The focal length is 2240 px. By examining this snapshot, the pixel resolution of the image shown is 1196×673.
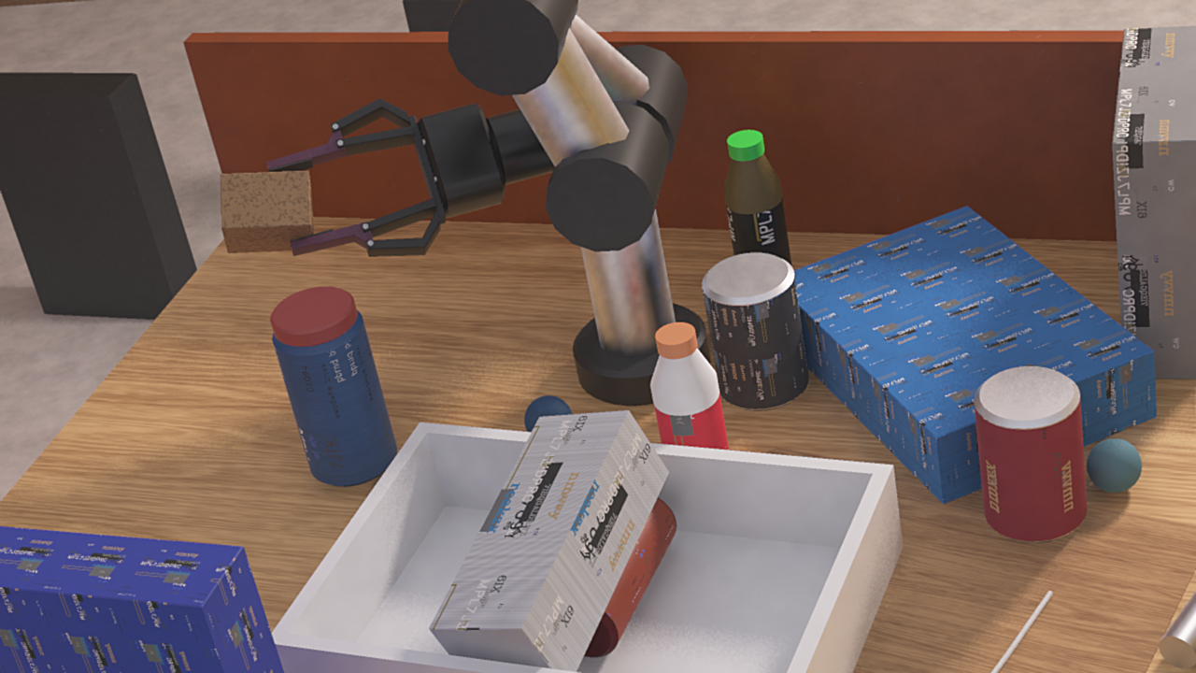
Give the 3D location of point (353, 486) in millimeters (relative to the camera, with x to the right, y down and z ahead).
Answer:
(-199, 122, 1824)

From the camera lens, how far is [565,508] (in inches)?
60.50

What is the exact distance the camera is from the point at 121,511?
72.81 inches

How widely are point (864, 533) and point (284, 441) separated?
0.571m

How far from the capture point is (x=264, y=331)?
205.2cm

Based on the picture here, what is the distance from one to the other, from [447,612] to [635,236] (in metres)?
0.389

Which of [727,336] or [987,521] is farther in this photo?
[727,336]

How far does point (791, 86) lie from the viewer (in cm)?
195.7

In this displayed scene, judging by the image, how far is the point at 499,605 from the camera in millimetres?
1494

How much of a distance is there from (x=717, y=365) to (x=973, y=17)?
7.205ft

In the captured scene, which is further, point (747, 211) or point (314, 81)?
point (314, 81)

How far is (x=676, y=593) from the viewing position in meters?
1.638

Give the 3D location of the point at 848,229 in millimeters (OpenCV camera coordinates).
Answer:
(226, -96, 2022)

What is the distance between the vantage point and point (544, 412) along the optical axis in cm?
180.3

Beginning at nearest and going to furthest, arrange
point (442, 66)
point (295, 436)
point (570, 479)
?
point (570, 479)
point (295, 436)
point (442, 66)

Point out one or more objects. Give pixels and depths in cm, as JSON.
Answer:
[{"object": "jar", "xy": [333, 386], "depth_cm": 176.6}]

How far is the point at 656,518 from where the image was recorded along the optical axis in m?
1.644

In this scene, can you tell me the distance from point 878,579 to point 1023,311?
0.955 ft
